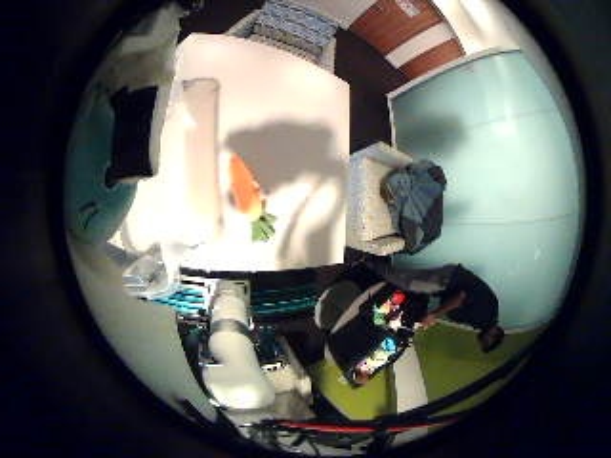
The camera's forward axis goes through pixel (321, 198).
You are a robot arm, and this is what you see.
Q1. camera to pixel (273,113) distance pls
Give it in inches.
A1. 15.8 in

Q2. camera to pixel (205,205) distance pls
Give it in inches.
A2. 11.3 in

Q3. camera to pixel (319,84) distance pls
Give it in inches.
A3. 19.9 in

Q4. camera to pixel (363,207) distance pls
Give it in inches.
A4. 40.8 in

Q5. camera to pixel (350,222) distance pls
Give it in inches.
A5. 46.1 in

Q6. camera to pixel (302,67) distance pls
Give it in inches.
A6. 18.4 in

